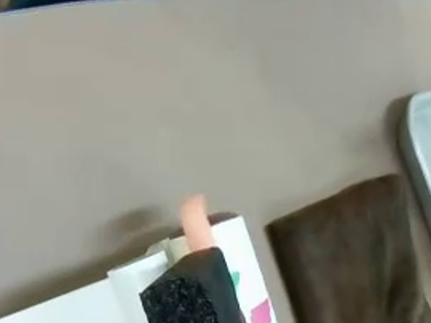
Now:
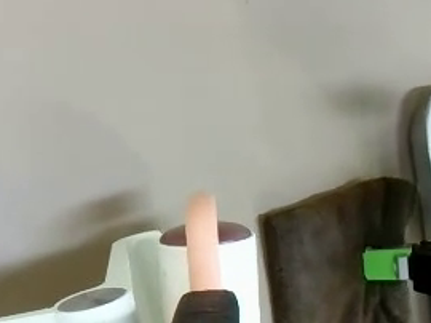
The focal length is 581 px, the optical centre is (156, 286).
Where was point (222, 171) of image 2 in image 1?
[230, 186]
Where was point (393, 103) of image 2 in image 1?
[378, 115]
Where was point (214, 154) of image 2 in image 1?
[221, 172]
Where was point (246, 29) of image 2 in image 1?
[232, 69]
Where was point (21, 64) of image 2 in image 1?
[57, 116]
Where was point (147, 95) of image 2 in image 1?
[159, 131]
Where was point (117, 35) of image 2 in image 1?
[128, 87]
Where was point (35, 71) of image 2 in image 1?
[68, 120]
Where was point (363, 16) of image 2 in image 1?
[335, 44]
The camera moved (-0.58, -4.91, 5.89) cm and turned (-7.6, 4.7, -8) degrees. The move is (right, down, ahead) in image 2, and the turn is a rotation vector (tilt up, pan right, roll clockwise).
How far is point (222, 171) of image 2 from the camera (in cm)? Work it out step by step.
In image 1: (230, 186)
Lens distortion: small
With the camera's turn undone = (230, 186) rotated by (7.6, -4.7, 8) degrees = (203, 114)
Shift in y = 114 − 171 = -57 px
Pixels from centre = 114 − 286 = -172 px
Depth = (focal length × move down − pixels from centre × move ahead) ÷ shift = (581 × (-4.91) − (-172) × 5.89) ÷ (-57) = (-2852.71 − (-1013.08)) ÷ (-57) = -1839.63 ÷ (-57) = 32.3 cm
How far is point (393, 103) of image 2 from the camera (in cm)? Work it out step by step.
In image 1: (378, 115)
Lens distortion: too large to triangulate
Depth by eye ≈ 43.8 cm
